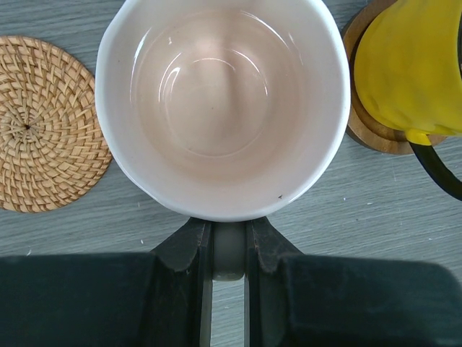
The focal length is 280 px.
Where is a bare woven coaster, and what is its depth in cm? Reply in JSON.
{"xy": [55, 155], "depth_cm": 17.8}
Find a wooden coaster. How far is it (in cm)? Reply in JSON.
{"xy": [364, 129], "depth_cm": 19.4}
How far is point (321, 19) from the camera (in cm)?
9.3
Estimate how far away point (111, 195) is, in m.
0.191
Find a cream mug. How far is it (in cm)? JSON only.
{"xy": [224, 121], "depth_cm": 13.2}
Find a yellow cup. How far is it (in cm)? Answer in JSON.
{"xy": [408, 79], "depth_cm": 13.5}
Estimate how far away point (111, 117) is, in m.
0.092
